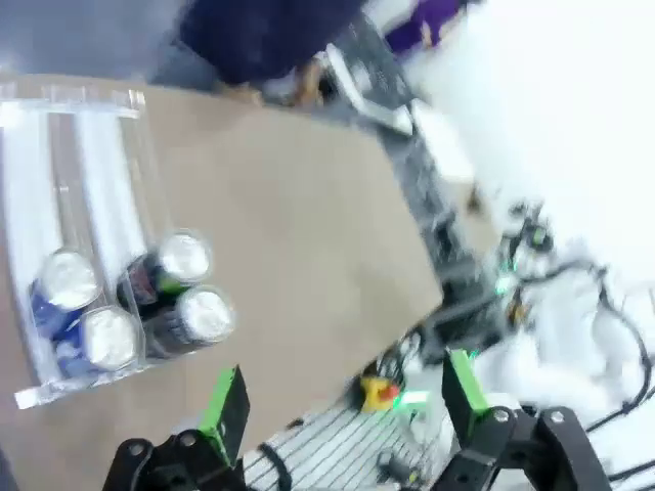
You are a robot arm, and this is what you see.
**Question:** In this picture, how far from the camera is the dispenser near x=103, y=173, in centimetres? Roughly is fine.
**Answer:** 42

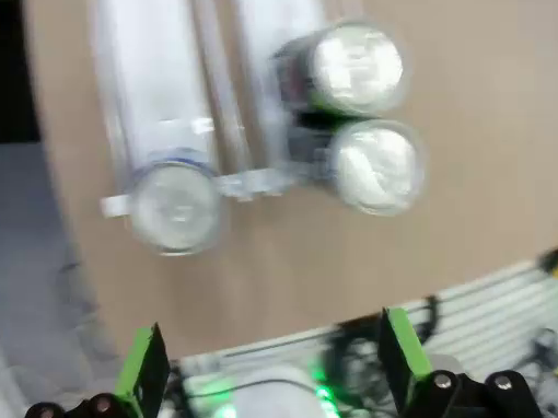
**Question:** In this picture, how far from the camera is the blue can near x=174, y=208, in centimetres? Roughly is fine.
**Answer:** 20

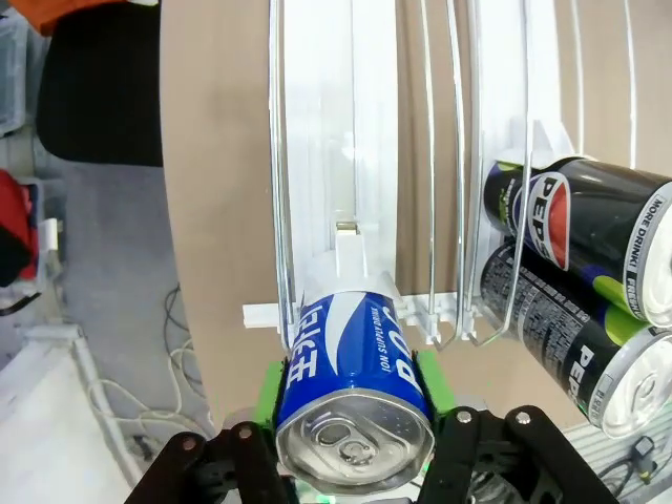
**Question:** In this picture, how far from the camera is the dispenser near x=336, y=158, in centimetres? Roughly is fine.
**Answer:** 22

